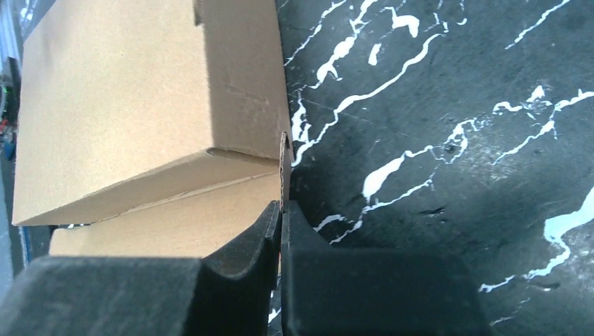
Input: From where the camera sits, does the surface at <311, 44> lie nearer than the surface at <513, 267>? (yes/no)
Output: no
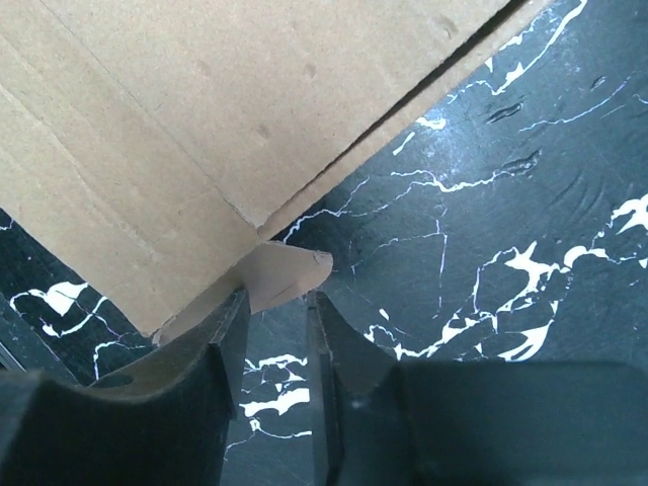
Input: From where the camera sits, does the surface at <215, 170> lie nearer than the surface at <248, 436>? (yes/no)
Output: yes
